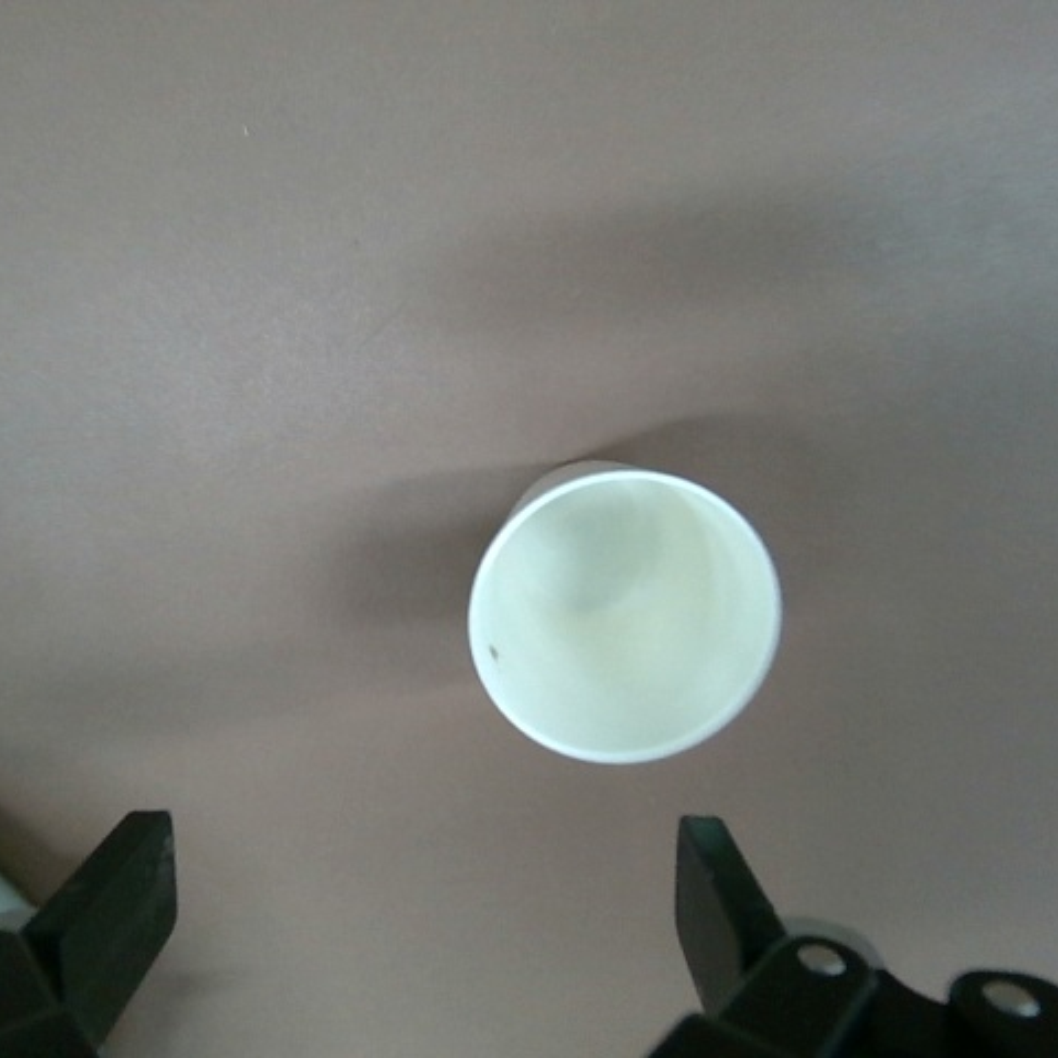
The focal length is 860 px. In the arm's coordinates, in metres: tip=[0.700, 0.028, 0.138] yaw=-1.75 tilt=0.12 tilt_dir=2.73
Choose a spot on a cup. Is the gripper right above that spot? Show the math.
Cup: at (627, 589)
Spot straight below the gripper: (461, 629)
Gap right in the picture ~ 0.058 m
Gap up in the picture ~ 0.015 m
Picture right, in the arm's axes = (cos(yaw), sin(yaw)) = (cos(-1.75), sin(-1.75)) = (-0.178, -0.984)
Picture up, in the arm's axes = (-sin(yaw), cos(yaw)) = (0.984, -0.178)
Move = gap right * picture right + gap up * picture up = 0.058 * (-0.178, -0.984) + 0.015 * (0.984, -0.178) = (0.004, -0.060) m
Target = tip + move = (0.700, 0.028) + (0.004, -0.060) = (0.704, -0.032) m
Distance to move = sqrt(0.004**2 + (-0.060)**2) = 0.060 m
Lined up (within 0.02 m)? 0.060 >= 0.02, so no
